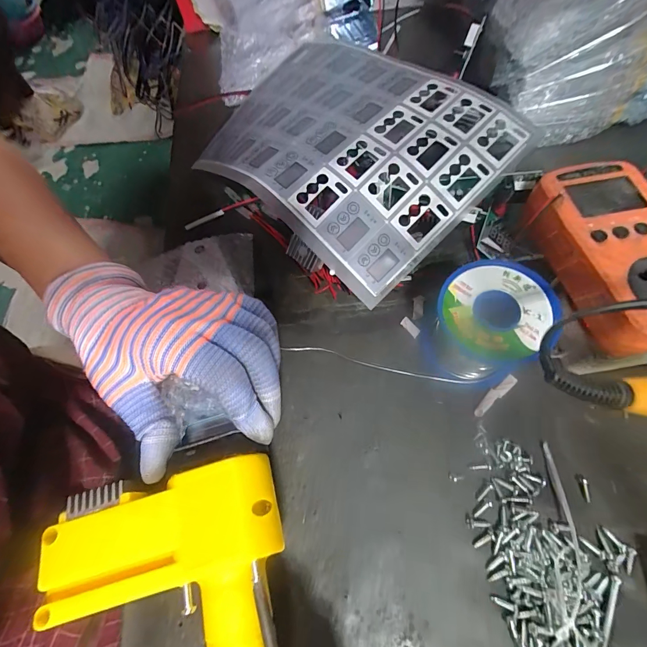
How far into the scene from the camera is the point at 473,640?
184 mm

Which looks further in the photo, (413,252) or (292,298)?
(292,298)

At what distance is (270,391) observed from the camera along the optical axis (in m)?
0.205

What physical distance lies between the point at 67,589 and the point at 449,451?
0.220 metres

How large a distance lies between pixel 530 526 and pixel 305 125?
322mm

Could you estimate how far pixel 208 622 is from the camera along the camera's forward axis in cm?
16.0

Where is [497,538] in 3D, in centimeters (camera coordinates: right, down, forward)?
(10.3, 12.8, 20.0)

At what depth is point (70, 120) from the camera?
166.0 cm

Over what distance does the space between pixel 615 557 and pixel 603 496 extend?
32mm

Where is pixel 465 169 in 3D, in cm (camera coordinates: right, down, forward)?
(10.5, -11.4, 25.0)

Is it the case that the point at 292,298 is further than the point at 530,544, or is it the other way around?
the point at 292,298

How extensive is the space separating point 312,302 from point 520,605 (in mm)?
227

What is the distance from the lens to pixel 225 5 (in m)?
0.396

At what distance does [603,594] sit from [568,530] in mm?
32

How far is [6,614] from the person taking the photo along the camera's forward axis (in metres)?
0.209

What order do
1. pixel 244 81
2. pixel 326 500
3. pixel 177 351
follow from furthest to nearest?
1. pixel 244 81
2. pixel 326 500
3. pixel 177 351

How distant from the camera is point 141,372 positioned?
0.190 meters

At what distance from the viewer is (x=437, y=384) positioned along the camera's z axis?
241 millimetres

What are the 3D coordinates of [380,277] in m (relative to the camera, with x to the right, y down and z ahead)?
(0.043, -0.034, 0.252)

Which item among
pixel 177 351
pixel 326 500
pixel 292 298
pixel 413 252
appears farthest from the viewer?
pixel 292 298

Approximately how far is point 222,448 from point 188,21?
1.867ft

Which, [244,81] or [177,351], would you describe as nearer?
[177,351]

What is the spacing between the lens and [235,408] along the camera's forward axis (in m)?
0.186
